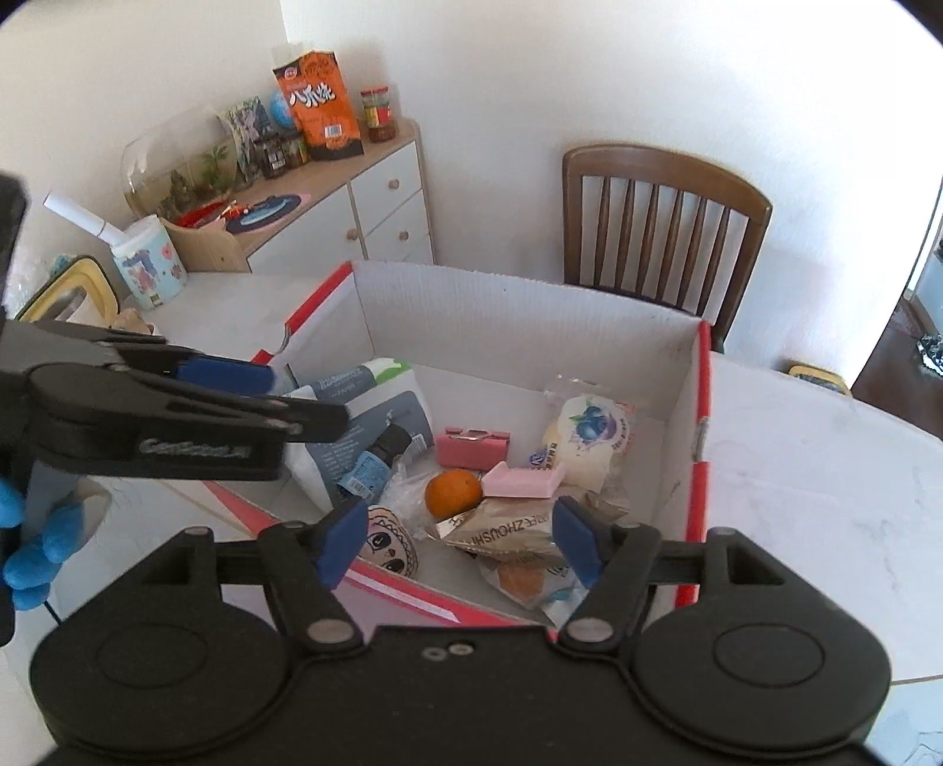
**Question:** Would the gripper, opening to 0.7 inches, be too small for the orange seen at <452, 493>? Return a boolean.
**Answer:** True

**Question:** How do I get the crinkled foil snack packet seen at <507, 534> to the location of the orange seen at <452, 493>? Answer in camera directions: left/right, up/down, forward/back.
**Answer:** Left by 1.2 inches / up by 0.6 inches / forward by 1.3 inches.

